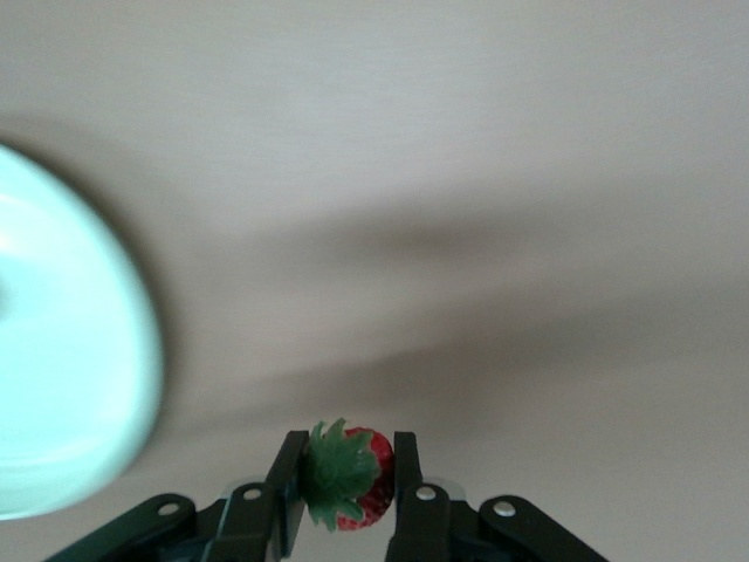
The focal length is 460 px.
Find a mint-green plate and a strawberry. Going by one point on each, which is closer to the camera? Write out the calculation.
Mint-green plate: pixel (82, 360), depth ≈ 23.1 cm
Strawberry: pixel (346, 479), depth ≈ 13.3 cm
Comparison: 13.3 < 23.1
Closer: strawberry
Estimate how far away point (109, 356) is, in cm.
22.9
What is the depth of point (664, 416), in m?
0.233
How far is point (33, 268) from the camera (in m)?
0.221
